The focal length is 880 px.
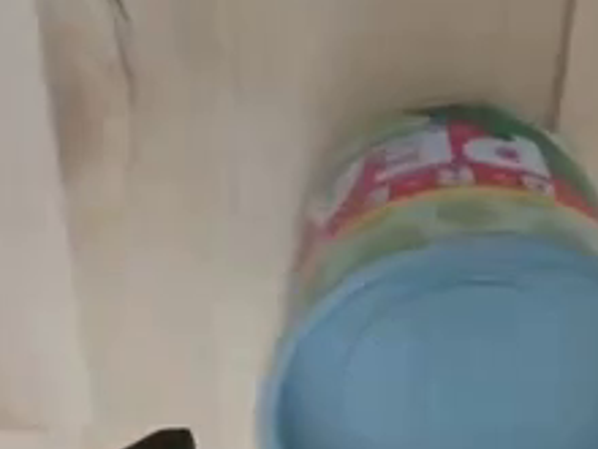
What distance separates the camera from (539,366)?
122mm

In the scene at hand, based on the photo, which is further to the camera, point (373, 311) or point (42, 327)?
point (42, 327)

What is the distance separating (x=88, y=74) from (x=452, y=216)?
0.074 metres

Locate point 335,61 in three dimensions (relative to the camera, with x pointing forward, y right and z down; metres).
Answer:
(0.156, 0.007, -0.028)

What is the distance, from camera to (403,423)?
12.7 cm

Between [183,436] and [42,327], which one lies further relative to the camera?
[42,327]

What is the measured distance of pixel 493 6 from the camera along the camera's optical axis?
150 millimetres

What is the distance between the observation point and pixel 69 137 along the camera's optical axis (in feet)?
0.545

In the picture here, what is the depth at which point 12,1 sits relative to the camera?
0.157 metres

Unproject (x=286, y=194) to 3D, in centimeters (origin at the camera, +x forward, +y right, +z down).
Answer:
(16.8, -0.2, -0.5)

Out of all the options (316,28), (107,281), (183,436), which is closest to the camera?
(183,436)

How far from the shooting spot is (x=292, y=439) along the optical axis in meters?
0.127

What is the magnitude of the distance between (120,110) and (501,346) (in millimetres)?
81

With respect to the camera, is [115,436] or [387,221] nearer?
[387,221]

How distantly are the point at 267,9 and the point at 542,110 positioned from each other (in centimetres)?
5.1

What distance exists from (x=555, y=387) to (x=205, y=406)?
0.088 metres

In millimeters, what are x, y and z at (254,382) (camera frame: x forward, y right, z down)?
(186, -9, 33)

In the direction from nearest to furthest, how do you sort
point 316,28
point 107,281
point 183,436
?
point 183,436 < point 316,28 < point 107,281

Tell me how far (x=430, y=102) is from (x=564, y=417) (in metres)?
0.062

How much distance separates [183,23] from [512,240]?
72 mm

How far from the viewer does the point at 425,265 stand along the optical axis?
11.5 cm

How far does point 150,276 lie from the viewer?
0.177 m

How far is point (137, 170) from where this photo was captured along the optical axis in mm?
168
